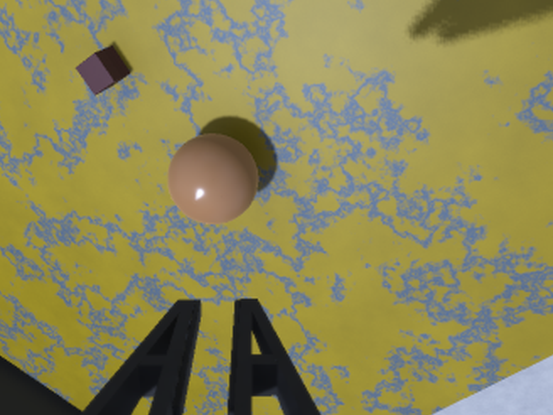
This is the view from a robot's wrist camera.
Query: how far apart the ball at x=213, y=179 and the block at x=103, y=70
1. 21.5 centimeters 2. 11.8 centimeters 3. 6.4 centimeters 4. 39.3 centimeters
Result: 2
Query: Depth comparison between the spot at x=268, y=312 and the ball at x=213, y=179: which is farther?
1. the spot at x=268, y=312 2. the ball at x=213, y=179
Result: 1
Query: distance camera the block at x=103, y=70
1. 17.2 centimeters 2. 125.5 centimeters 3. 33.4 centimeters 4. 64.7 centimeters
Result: 3
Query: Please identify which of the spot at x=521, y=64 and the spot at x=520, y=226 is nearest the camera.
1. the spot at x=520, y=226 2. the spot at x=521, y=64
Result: 2
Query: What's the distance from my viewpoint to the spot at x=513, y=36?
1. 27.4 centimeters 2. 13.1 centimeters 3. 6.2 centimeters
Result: 1
